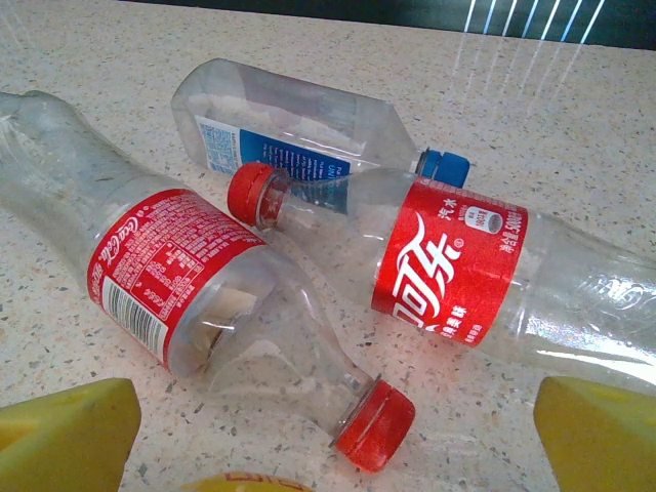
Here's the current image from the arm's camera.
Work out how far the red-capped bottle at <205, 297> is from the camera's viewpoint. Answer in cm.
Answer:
The depth is 14 cm.
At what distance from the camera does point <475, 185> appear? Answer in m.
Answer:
Point <475, 185> sits about 0.25 m away.
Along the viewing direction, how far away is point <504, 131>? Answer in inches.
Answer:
Around 11 in.
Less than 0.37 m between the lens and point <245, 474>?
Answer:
yes
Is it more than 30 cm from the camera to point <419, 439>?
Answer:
no
